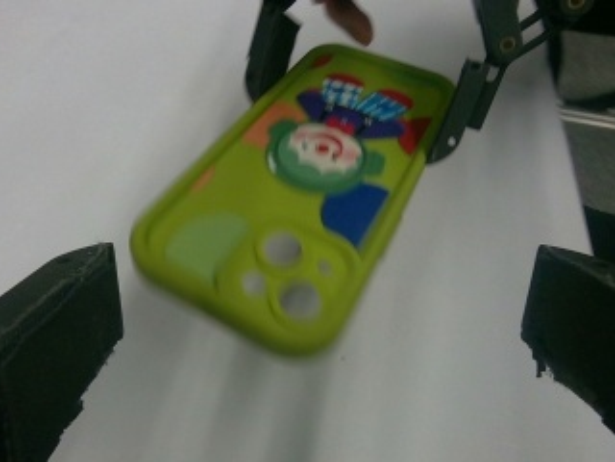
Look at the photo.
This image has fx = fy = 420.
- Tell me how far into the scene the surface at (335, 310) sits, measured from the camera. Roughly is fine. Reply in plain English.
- The surface at (335, 310) is at a depth of 5 inches.
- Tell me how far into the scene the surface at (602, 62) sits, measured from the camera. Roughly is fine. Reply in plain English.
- The surface at (602, 62) is at a depth of 56 inches.
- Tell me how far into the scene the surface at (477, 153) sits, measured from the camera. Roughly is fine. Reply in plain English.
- The surface at (477, 153) is at a depth of 11 inches.
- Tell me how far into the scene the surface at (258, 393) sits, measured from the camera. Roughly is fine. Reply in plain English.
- The surface at (258, 393) is at a depth of 7 inches.
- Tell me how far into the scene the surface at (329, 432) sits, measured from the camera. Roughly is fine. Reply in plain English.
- The surface at (329, 432) is at a depth of 7 inches.
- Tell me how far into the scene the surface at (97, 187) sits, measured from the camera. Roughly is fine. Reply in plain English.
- The surface at (97, 187) is at a depth of 10 inches.
